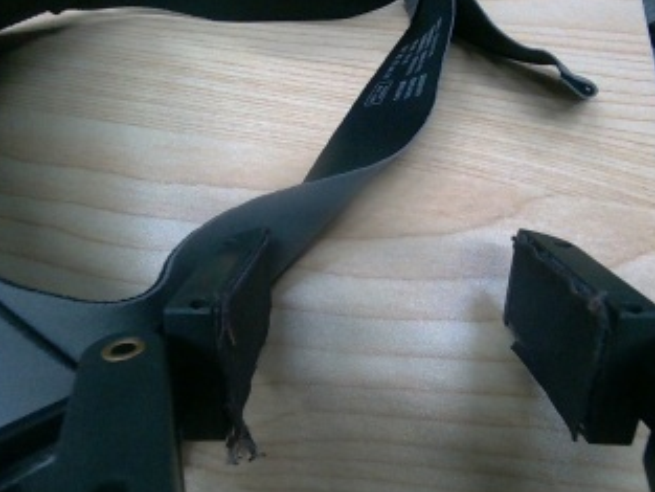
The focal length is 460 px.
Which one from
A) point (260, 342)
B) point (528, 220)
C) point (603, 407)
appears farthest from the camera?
point (528, 220)

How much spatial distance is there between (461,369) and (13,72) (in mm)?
170

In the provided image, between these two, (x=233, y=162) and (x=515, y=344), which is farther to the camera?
(x=233, y=162)

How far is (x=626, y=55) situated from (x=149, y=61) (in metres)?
0.164

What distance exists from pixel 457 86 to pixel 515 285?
0.267 ft

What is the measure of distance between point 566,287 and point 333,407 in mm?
54

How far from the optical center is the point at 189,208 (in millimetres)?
126

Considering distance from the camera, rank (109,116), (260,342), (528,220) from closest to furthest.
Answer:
1. (260,342)
2. (528,220)
3. (109,116)

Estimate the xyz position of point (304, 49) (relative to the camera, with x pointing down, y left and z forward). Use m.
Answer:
(-0.068, 0.008, 0.157)

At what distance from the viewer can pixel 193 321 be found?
2.59 inches

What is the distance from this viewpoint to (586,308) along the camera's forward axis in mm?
68

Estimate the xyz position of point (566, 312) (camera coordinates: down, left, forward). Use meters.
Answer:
(0.011, -0.039, 0.073)

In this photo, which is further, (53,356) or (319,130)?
(319,130)

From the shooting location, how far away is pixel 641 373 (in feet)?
0.214

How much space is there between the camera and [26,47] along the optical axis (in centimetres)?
16.2

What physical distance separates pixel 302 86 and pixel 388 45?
36mm

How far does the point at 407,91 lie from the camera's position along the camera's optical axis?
0.442ft

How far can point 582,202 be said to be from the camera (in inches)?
4.83

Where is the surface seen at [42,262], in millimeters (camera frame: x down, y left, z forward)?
(4, 73, 119)

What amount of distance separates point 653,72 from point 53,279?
0.634 feet

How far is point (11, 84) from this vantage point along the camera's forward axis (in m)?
0.153

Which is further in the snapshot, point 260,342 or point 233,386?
point 260,342

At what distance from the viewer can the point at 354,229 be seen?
121 mm
